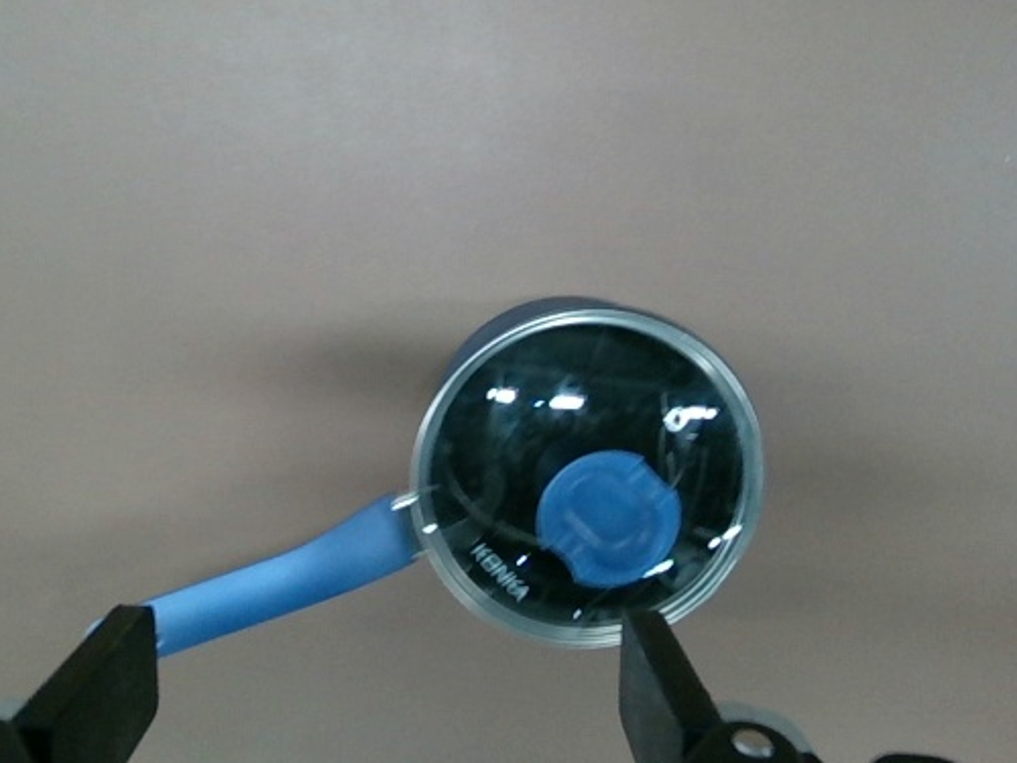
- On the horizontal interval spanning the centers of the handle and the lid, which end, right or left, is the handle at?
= left
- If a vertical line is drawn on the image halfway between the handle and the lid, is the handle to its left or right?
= left
